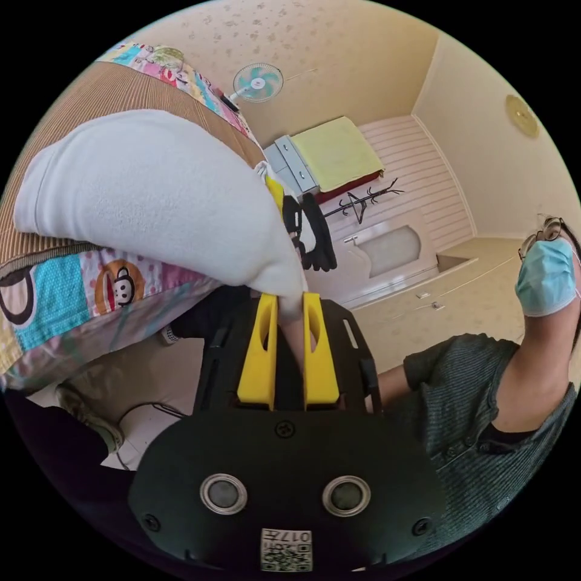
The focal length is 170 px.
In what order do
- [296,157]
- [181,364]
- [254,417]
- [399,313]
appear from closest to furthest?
[254,417] < [181,364] < [399,313] < [296,157]

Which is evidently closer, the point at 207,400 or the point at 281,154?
the point at 207,400

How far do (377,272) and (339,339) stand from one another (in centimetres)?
261.5

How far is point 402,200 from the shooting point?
6.456 ft

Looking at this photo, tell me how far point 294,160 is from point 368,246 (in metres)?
1.537

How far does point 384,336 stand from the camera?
101.9 centimetres

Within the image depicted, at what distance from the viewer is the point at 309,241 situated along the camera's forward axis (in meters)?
0.672

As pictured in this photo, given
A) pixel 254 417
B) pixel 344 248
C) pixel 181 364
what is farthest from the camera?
pixel 344 248

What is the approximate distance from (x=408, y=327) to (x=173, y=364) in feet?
4.434

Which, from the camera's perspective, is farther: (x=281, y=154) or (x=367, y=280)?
(x=367, y=280)

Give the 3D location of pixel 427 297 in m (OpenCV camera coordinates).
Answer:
(1.143, 0.002, 1.192)

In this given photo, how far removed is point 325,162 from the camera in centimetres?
169.6

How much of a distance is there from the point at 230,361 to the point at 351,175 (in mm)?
2348

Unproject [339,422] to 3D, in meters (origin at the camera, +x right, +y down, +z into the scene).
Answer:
(0.016, 0.042, 0.047)

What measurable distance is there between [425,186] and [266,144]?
240.1 cm

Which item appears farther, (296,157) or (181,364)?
(296,157)

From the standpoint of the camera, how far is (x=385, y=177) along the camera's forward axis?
6.261ft

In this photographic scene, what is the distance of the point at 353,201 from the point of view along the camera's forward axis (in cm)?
203.8

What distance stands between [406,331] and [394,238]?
181.1 centimetres

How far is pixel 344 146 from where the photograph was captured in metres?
1.594

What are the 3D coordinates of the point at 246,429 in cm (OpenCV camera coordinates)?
(-1.6, 4.3, 4.5)

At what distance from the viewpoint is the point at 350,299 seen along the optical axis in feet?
8.354

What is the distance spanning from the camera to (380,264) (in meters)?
2.318
